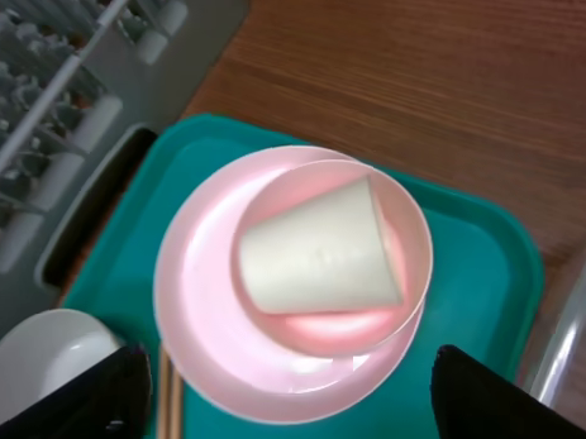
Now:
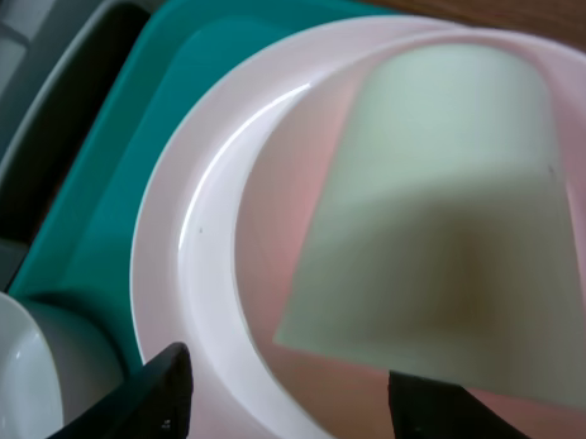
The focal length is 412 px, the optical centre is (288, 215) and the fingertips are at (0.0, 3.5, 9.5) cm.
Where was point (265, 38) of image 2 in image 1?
[232, 154]
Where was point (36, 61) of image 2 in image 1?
[88, 165]
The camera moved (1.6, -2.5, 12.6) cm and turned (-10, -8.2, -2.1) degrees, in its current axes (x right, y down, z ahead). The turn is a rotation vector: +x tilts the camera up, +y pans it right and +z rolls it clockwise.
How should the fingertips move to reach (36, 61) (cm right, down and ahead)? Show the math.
Same point in image 1: (88, 165)
Lens distortion: small
Corrected for the turn = (88, 165) rotated by (10, 8.2, 2.1) degrees = (154, 88)
Parallax in x = 154 - 36 = 118 px
Pixels from centre = 154 - 288 = -134 px
Depth = (focal length · move right - pixels from centre · move ahead) / parallax = (412 · 1.6 - (-134) · 12.6) / 118 = (659.2 - (-1688.4)) / 118 = 2347.6 / 118 = 19.9 cm
Right of the camera ≈ -12.4 cm
Down from the camera ≈ -7.6 cm
Offset = (right, down, depth) - fingertips = (-12.4, -7.6, 19.9) - (0.0, 3.5, 9.5) = (-12.4, -11.1, 10.4) cm
Between the fingers? no
